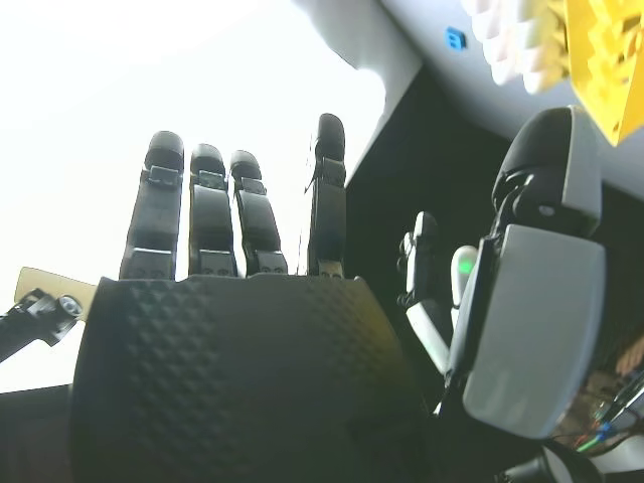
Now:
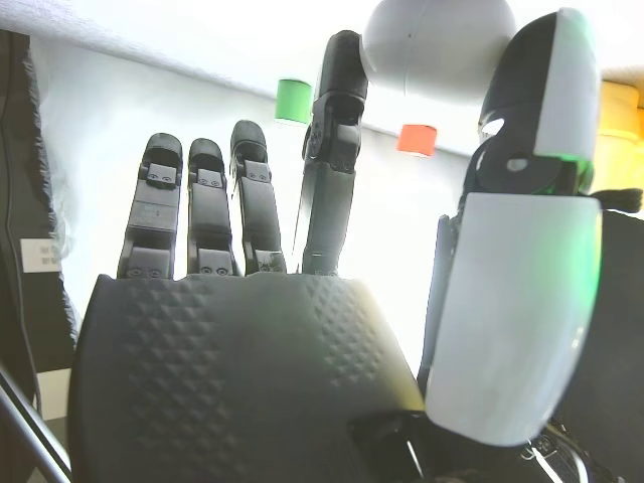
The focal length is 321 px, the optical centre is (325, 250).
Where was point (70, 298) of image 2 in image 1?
out of view
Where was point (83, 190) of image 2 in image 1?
out of view
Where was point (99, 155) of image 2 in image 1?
out of view
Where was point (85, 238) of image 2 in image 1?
out of view
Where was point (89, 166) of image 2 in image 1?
out of view
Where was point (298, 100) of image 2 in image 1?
out of view
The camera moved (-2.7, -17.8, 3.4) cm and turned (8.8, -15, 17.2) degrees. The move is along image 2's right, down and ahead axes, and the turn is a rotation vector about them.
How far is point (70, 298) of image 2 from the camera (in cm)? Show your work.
In image 1: out of view, so can't triangulate
Estimated depth ≈ 27.0 cm
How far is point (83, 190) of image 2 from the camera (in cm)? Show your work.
In image 1: out of view, so can't triangulate
Estimated depth ≈ 25.4 cm
